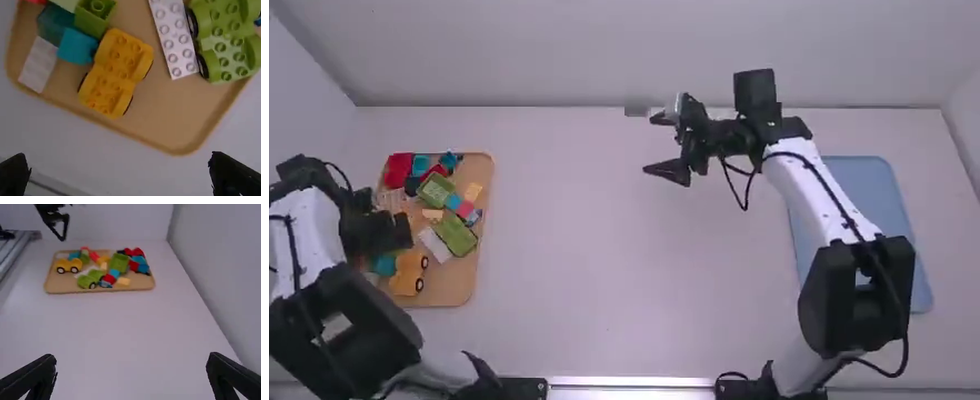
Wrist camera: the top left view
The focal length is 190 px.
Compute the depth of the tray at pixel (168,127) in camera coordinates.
about 24.9 cm
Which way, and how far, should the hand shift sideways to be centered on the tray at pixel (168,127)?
right by 6.5 cm
